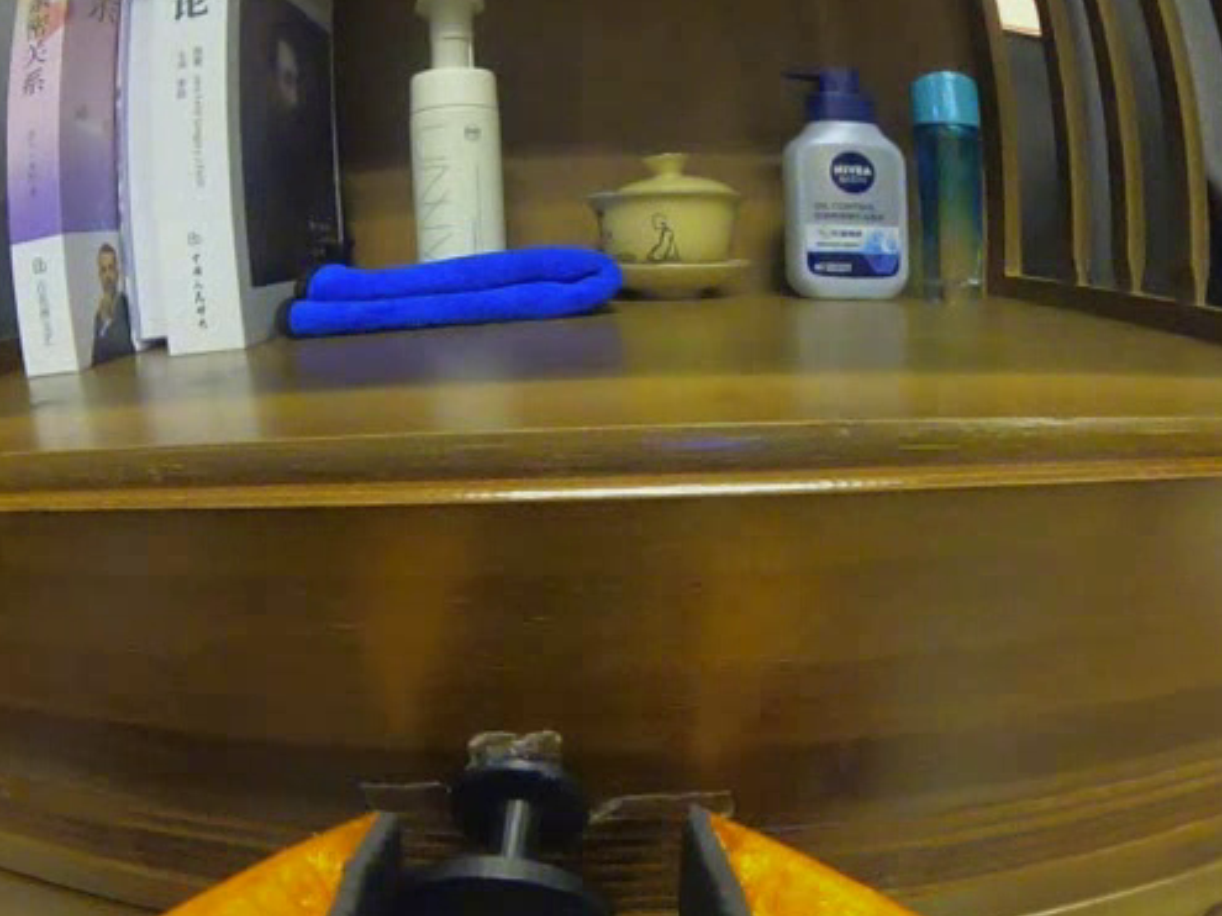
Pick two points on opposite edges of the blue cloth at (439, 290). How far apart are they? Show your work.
Physical size ≈ 13.2 cm
Edges: (293, 302), (623, 277)
Size in the image = √((623 − 293)² + (302 − 277)²) = 331 px
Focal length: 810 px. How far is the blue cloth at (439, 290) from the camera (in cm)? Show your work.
Distance from the camera = focal length × physical size ÷ size in the image = 810 × 13.2 ÷ 331 = 32.3 cm
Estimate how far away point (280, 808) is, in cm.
16.1
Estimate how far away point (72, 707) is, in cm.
15.5
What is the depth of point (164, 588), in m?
0.142
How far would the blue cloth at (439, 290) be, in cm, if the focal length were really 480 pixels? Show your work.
Distance from the camera = focal length × physical size ÷ size in the image = 480 × 13.2 ÷ 331 = 19.1 cm
